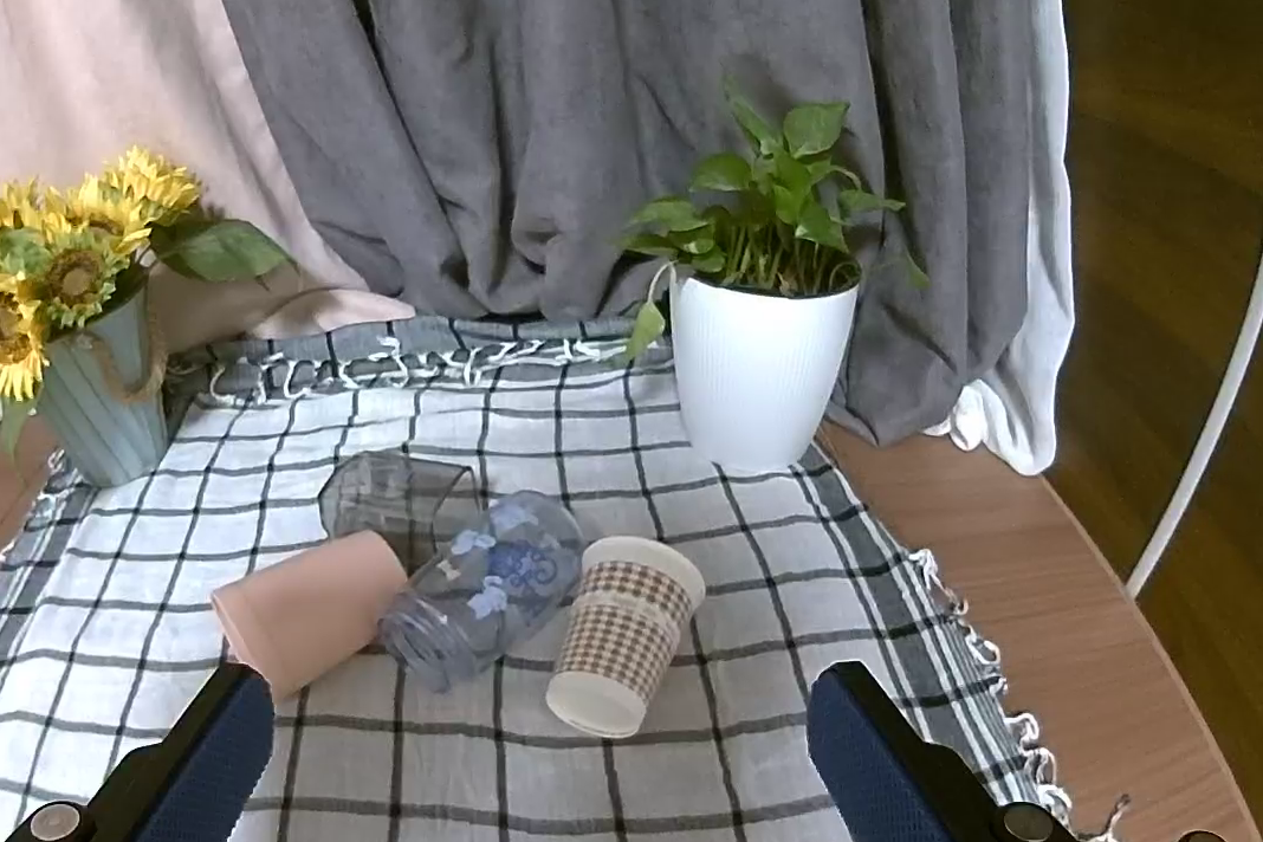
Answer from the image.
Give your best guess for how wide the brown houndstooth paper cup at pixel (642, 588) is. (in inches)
About 2.3in.
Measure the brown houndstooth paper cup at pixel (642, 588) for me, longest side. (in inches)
About 4.2in.
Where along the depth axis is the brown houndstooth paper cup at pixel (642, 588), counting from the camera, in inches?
About 14.8in.
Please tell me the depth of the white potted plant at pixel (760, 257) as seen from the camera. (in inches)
About 19.3in.
